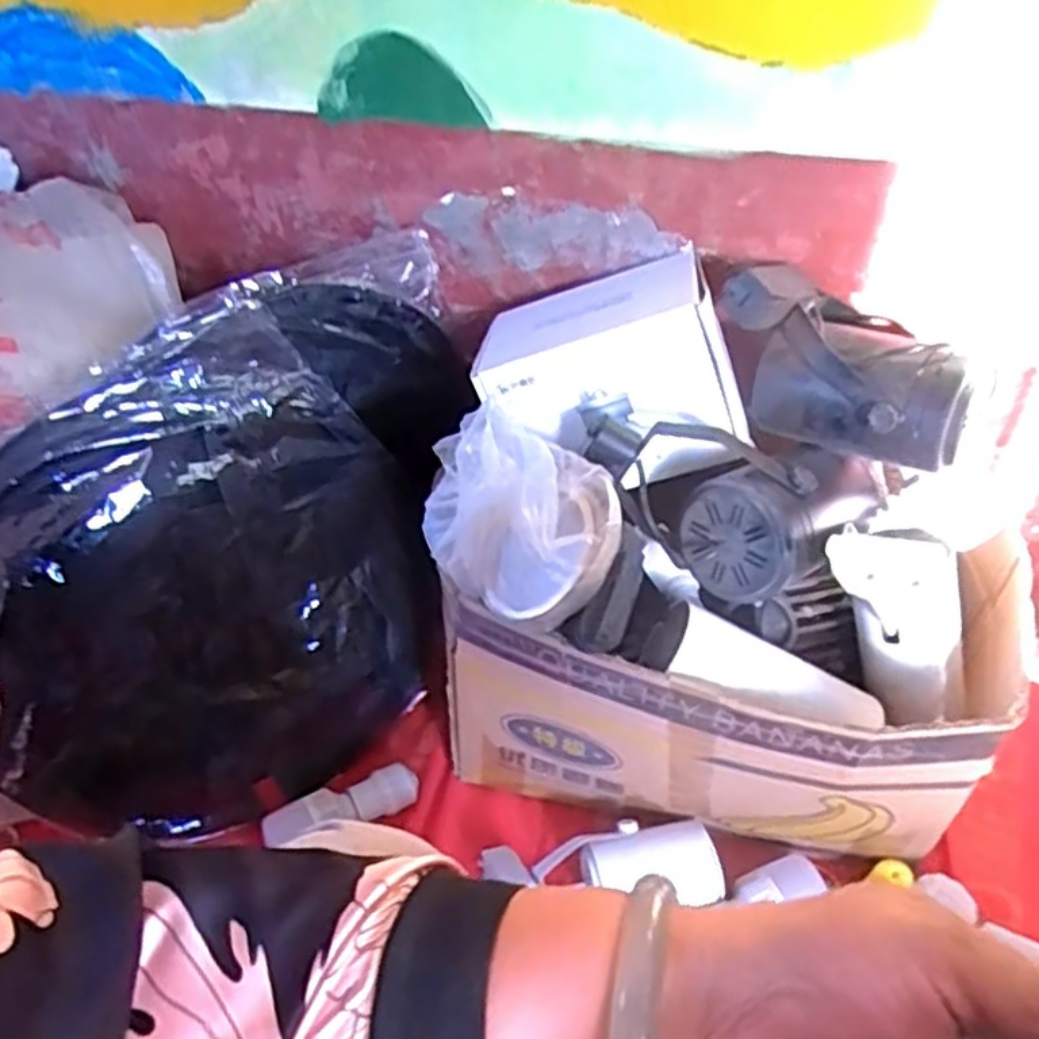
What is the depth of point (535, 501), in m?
0.600
